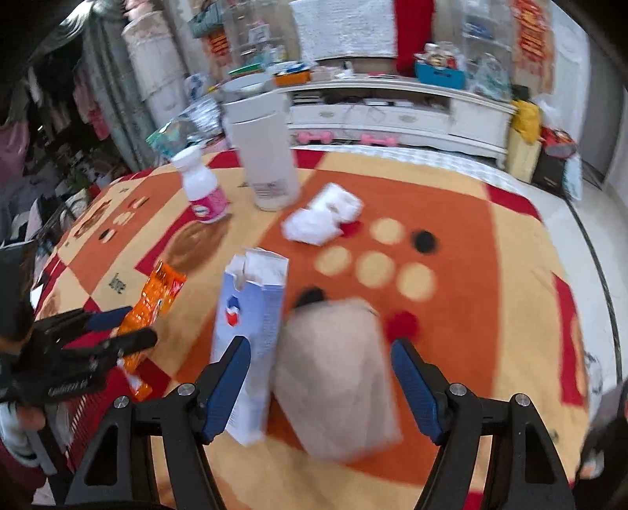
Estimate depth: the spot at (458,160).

13.1 inches or so.

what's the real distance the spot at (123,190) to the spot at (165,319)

Looks like 23.2 inches.

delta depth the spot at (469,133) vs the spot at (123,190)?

It's 22.6 inches deeper.

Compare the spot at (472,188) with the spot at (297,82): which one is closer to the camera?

It's the spot at (472,188).

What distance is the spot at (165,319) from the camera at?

I'd estimate 8.7 inches.

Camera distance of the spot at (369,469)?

4.8 inches from the camera.

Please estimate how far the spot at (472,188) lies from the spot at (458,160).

About 4.0 inches, straight-line.

